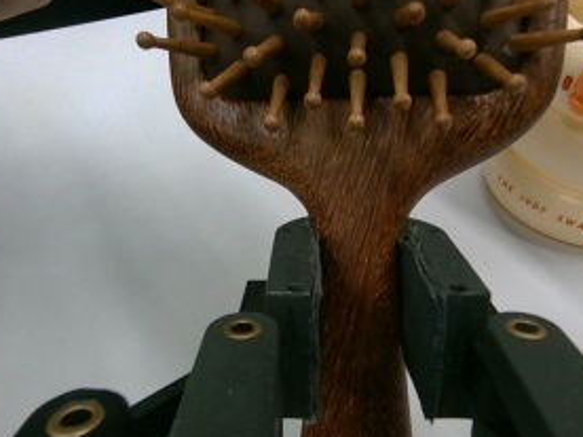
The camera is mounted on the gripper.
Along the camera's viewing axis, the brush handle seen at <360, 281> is 8.0 cm out.
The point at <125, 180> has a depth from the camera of 27.8 cm.
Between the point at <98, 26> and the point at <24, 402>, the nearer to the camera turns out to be the point at <24, 402>.
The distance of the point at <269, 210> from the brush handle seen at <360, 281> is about 17.8 cm.
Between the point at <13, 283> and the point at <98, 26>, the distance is 31.7 cm.
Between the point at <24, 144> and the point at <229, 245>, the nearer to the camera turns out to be the point at <229, 245>.
